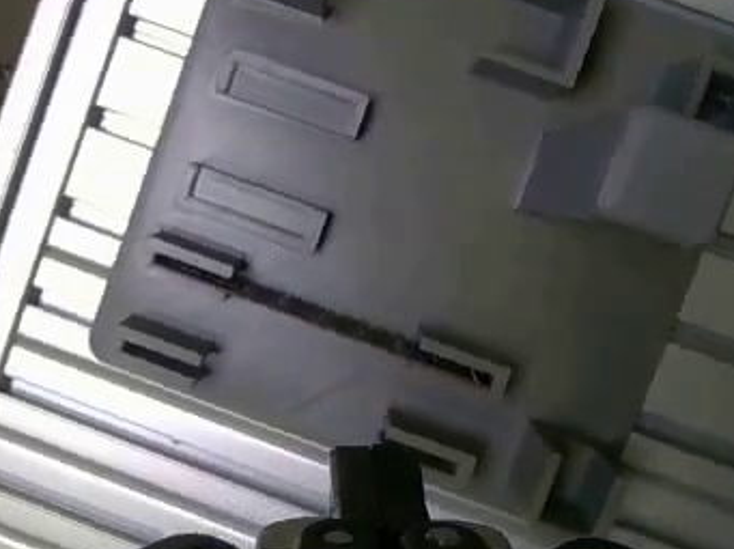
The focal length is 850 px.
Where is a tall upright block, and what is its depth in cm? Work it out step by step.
Position in the image: (636, 173)
Endpoints: (620, 225), (645, 107)
Size in pixels = sqrt((645 - 620)^2 + (225 - 107)^2) = 121 px
True size ≈ 2.8 cm
Distance = focal length * true size / size in pixels = 850 * 2.8 / 121 = 19.7 cm
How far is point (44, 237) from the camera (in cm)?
35.2
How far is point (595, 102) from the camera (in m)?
0.33
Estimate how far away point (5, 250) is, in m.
0.35
